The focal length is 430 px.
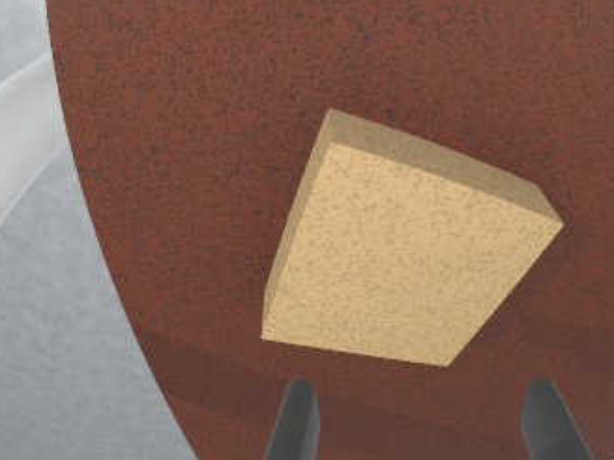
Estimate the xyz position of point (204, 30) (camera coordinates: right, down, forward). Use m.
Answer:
(-0.042, -0.079, 0.158)

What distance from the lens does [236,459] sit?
385 mm

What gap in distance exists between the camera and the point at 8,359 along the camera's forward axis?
1831 mm

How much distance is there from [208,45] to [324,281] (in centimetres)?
11.2

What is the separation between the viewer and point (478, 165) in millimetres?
184

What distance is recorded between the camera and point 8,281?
151.2cm

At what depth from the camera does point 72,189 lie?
1.285m

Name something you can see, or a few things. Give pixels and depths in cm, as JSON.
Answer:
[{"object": "box", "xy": [399, 245], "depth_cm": 17.8}]

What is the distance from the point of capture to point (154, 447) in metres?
2.391

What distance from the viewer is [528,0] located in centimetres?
14.3

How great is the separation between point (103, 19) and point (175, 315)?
0.557ft

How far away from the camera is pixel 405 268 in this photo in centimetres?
18.6

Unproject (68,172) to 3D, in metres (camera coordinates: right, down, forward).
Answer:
(-0.759, -0.207, 1.247)
